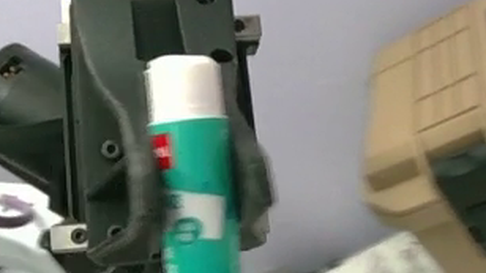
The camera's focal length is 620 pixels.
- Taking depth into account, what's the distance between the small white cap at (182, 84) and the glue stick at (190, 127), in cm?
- 1.1 cm
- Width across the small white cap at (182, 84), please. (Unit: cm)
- 1.8 cm
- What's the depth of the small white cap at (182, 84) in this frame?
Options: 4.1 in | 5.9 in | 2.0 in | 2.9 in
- 5.9 in
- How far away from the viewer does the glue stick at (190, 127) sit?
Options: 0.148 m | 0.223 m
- 0.148 m
